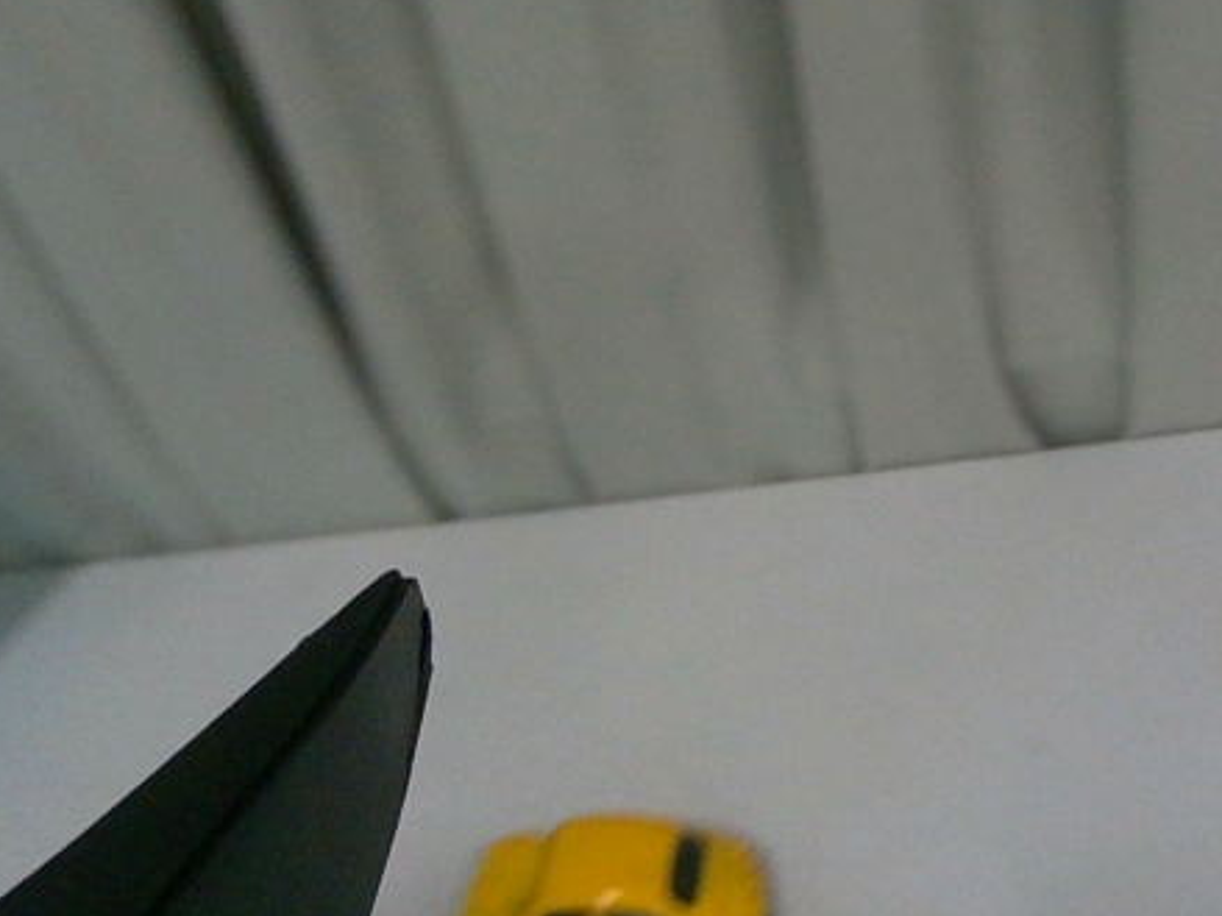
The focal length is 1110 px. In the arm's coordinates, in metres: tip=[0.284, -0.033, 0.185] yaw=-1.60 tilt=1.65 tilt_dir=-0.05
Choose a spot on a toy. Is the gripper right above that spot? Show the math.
Toy: pixel (616, 897)
Where the gripper would land: below the image
Error right in the image ≈ -0.097 m
Error up in the image ≈ 0.162 m
Image right, in the arm's axes = (cos(yaw), sin(yaw)) = (cos(-1.60), sin(-1.60)) = (-0.029, -1.000)
Image up, in the arm's axes = (-sin(yaw), cos(yaw)) = (1.000, -0.029)
Move = error right × image right + error up × image up = -0.097 × (-0.029, -1.000) + 0.162 × (1.000, -0.029) = (0.165, 0.092) m
Target = tip + move = (0.284, -0.033) + (0.165, 0.092) = (0.449, 0.059) m
Distance to move = √(0.165² + 0.092²) = 0.189 m
Lined up (within 0.02 m)? 0.189 ≥ 0.02, so no
